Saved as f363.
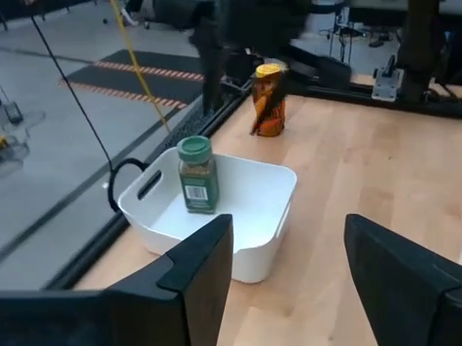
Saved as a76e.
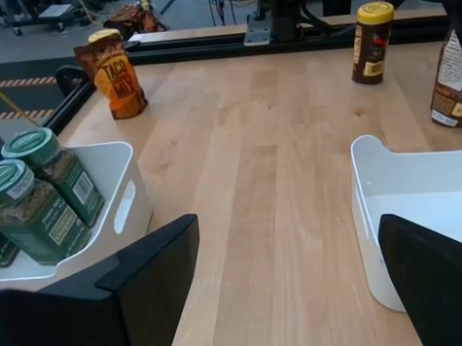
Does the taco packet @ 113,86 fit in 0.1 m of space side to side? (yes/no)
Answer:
Yes.
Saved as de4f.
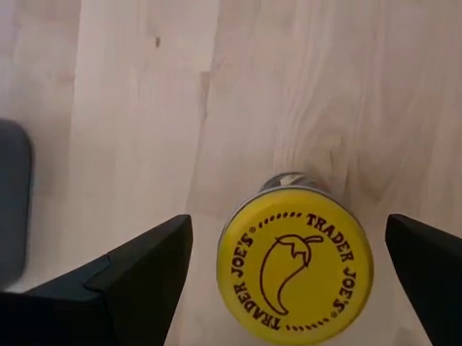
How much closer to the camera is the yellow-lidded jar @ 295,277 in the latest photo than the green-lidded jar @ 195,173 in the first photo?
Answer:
0.326 m.
